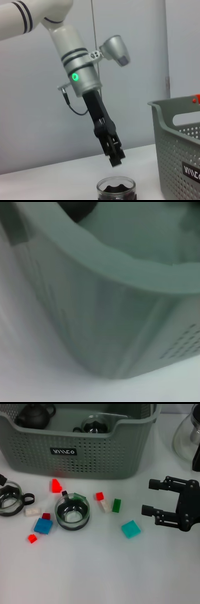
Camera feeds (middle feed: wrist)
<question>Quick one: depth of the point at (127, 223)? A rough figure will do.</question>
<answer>That's 34 cm.</answer>
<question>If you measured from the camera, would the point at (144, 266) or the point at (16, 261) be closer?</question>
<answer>The point at (144, 266), by the look of it.</answer>
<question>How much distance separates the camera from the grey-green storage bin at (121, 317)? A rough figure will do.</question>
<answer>The grey-green storage bin at (121, 317) sits about 14 cm away.</answer>
